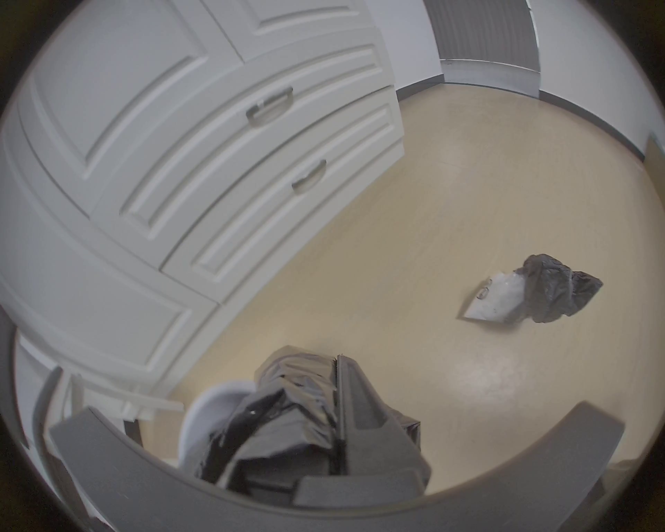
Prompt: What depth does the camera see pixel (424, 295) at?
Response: 32.6 centimeters

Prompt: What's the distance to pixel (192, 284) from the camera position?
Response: 35.7 centimeters

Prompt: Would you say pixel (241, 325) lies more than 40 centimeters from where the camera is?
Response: yes

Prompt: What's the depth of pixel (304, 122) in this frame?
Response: 32.5 centimeters

